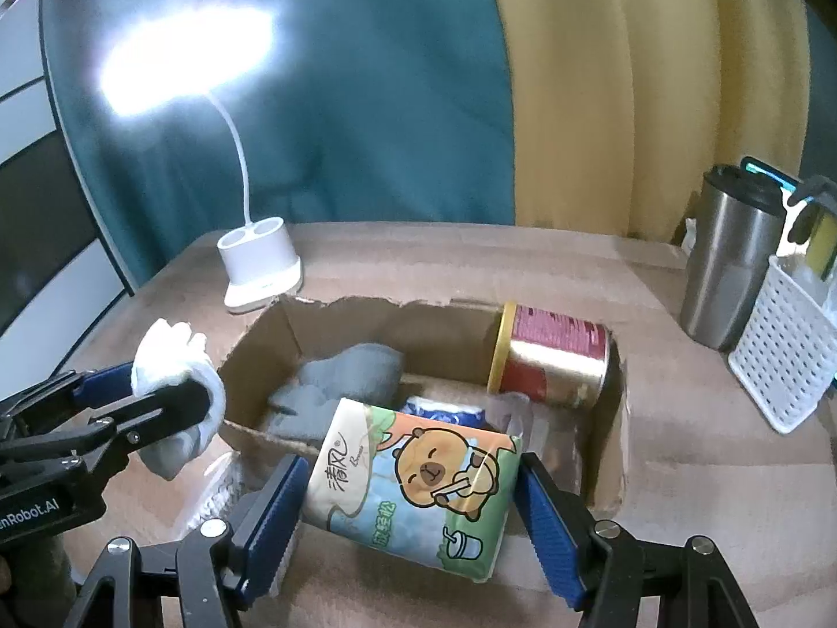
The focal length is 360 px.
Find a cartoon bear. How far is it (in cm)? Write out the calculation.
Location: (438, 470)
Edges: (394, 457), (498, 485)
Size in pixels = sqrt((498 - 394)**2 + (485 - 457)**2) = 108 px
Actual size ~ 3.2 cm
Distance from the camera = focal length * actual size / size in pixels = 360 * 3.2 / 108 = 10.7 cm
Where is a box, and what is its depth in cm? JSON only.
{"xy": [444, 342], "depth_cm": 25.2}
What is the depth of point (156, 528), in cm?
20.8
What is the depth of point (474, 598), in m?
0.165
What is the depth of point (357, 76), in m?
0.338
